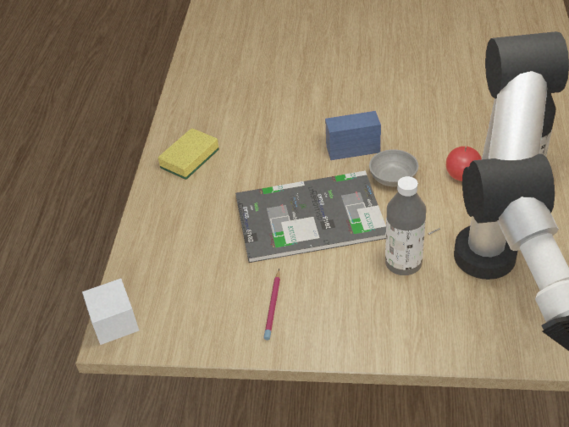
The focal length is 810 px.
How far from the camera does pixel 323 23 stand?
6.279 ft

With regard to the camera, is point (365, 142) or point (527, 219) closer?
point (527, 219)

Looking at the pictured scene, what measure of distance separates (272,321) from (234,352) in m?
0.079

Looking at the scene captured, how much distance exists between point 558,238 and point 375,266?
12.45 inches

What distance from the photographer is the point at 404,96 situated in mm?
1693

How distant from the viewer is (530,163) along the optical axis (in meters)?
0.967

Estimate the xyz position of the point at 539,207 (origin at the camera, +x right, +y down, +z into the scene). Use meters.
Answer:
(0.299, -0.006, 0.952)

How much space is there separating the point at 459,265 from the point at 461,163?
0.211m

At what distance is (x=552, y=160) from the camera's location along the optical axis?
152.2 cm

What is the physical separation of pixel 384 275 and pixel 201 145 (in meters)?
0.465

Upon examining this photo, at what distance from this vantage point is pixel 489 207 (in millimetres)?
961

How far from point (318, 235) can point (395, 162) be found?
23.8 centimetres

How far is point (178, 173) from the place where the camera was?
155.5cm

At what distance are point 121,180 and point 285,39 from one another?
85.2 cm

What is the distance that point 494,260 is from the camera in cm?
131.2

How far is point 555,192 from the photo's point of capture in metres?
1.461

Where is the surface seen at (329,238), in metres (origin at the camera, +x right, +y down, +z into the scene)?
(0.078, 0.043, 1.404)

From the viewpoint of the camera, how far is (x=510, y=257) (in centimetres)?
131.5

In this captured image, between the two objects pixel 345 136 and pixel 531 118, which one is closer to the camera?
pixel 531 118

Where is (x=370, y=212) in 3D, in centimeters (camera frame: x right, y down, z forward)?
(15.3, -0.2, 144.2)
